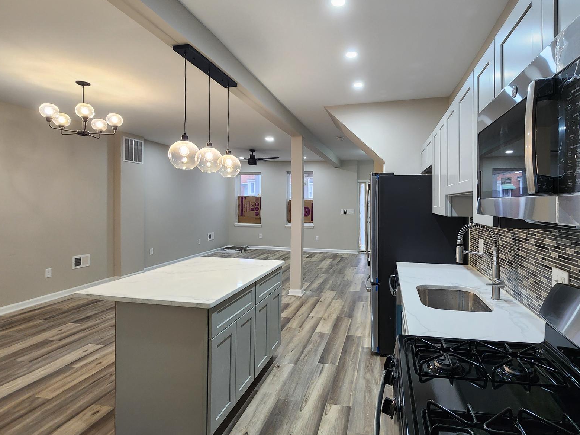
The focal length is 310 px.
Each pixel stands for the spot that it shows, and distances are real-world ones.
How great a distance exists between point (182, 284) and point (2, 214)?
3.53 metres

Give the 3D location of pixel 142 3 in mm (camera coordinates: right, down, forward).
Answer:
(-759, -1132, 1671)

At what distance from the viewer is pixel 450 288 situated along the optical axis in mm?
1964

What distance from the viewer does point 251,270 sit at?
8.44 ft

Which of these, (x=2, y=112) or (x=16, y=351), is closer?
(x=16, y=351)

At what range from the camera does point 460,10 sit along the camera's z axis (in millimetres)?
1829

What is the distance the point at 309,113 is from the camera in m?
4.28

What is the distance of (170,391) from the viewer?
1.91 meters

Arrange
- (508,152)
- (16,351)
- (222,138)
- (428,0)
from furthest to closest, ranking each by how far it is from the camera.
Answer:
(222,138)
(16,351)
(428,0)
(508,152)

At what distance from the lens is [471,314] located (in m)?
1.46

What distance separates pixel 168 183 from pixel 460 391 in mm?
7047

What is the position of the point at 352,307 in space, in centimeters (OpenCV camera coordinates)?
(88, 121, 422)

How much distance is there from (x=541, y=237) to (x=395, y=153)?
102 inches

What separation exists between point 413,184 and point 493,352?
1923 millimetres

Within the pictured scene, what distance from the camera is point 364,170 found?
821cm

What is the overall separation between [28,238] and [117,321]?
350 centimetres

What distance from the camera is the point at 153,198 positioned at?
672 cm

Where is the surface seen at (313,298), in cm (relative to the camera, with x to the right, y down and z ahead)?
(38, 118, 466)

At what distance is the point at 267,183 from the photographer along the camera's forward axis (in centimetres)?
914

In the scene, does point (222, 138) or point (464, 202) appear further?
point (222, 138)

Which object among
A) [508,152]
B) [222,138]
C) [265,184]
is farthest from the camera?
[265,184]

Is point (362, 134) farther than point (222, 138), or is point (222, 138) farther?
point (222, 138)

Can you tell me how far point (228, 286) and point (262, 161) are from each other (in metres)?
7.33
